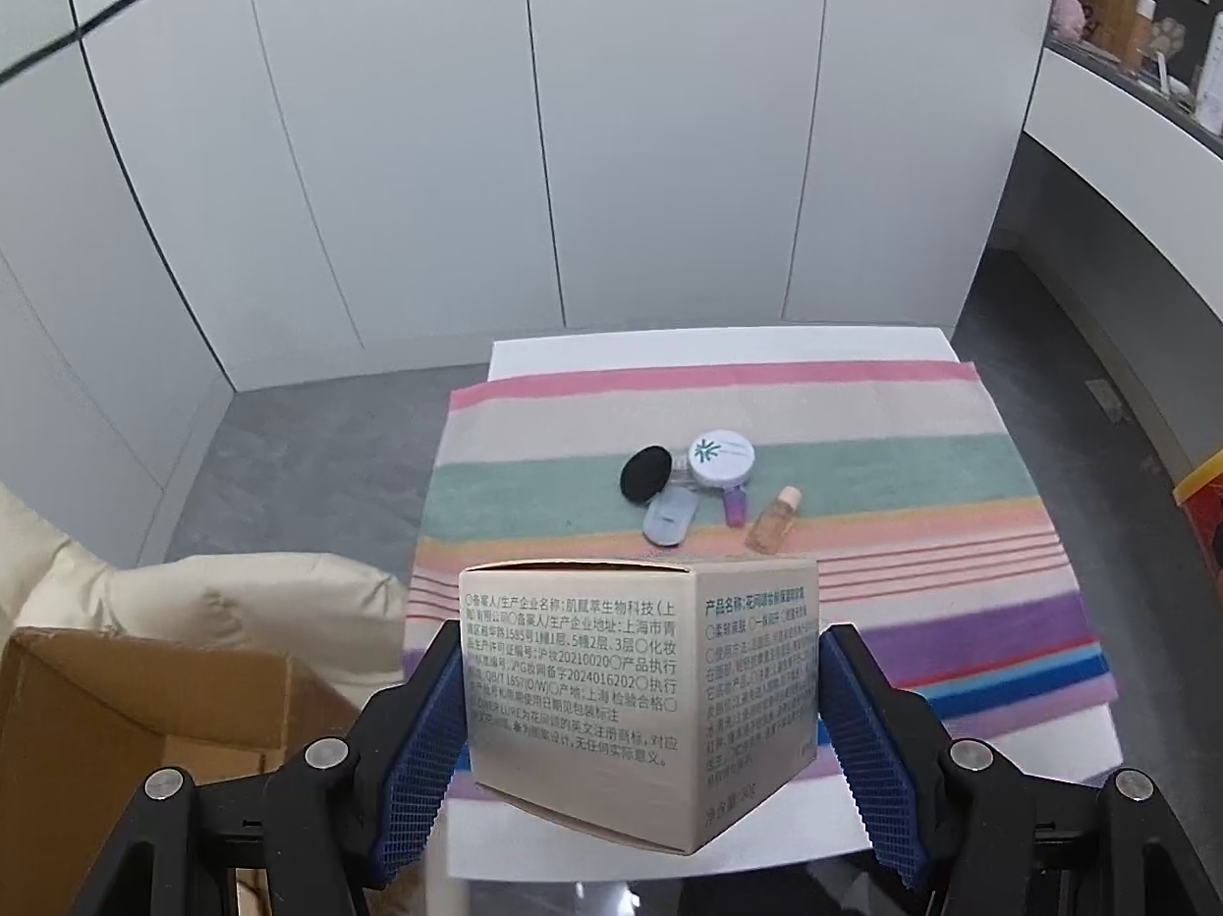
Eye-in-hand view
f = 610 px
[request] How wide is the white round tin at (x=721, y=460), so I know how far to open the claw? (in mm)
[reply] 57mm
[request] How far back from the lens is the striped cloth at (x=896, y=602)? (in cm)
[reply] 46.3cm
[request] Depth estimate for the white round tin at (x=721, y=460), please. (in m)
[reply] 0.513m
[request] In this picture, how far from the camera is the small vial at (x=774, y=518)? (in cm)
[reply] 50.0cm
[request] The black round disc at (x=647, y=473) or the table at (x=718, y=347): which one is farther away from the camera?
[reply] the table
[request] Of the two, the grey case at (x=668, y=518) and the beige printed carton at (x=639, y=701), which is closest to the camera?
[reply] the beige printed carton
